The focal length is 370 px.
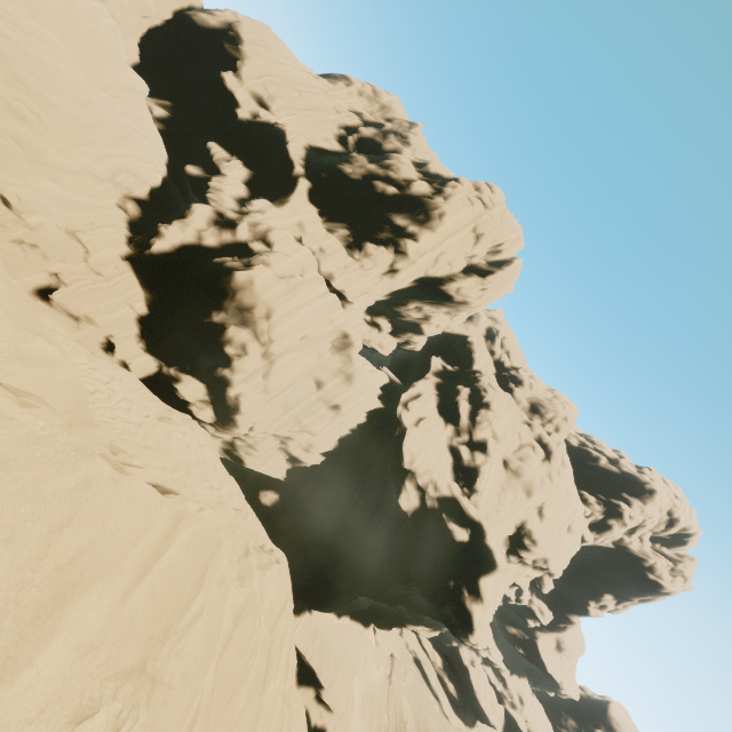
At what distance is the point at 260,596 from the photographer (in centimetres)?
1087

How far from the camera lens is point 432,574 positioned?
30.0 meters

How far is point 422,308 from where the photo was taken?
42406mm

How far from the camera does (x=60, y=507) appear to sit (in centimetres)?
338

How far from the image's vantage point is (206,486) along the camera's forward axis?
47.7 ft

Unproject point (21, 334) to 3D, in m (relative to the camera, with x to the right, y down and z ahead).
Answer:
(-5.26, -0.48, 5.58)

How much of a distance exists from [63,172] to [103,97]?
668 cm

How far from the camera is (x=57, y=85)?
74.5ft

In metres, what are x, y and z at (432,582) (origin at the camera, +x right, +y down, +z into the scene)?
(5.38, 17.41, 29.41)

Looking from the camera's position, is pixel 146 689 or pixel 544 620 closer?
pixel 146 689

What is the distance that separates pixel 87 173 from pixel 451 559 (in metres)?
39.4

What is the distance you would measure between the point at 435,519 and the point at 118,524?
104ft

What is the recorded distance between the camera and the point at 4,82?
763 inches

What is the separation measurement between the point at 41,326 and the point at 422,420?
3427 centimetres

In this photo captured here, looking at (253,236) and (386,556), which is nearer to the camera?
(253,236)

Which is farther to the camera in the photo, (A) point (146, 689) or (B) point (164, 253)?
(B) point (164, 253)

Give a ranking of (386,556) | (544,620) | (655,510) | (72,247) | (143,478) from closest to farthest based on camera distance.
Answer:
1. (143,478)
2. (72,247)
3. (386,556)
4. (655,510)
5. (544,620)

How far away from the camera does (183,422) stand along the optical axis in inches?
695

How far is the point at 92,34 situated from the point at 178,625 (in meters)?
36.4

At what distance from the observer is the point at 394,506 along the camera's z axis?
35.1 metres

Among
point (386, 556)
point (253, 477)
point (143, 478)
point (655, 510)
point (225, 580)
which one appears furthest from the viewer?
point (655, 510)

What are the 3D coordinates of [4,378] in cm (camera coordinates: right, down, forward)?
(-457, 15, 462)

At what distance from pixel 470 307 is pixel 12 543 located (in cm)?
4149
